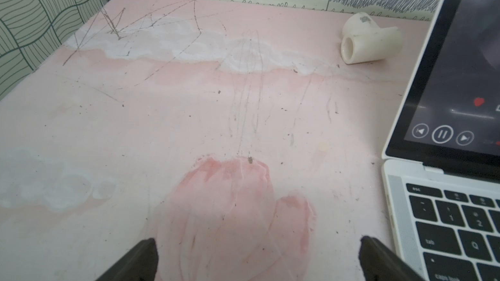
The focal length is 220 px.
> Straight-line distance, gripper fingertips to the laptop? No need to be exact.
0.20 meters
